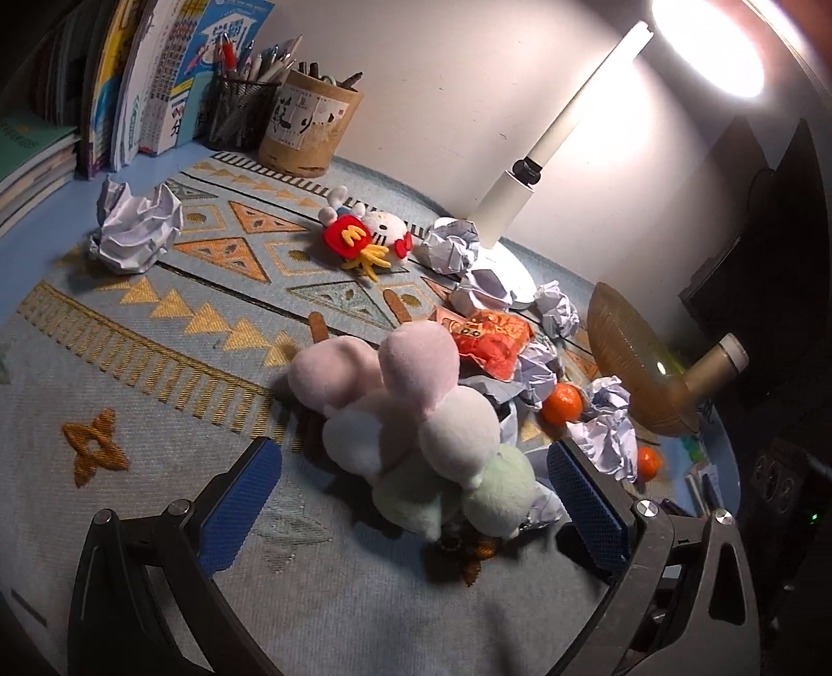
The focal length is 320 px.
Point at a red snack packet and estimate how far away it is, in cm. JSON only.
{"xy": [492, 339], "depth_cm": 19.3}
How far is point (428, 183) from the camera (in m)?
0.410
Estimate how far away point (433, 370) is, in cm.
13.1
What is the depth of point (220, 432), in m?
0.128
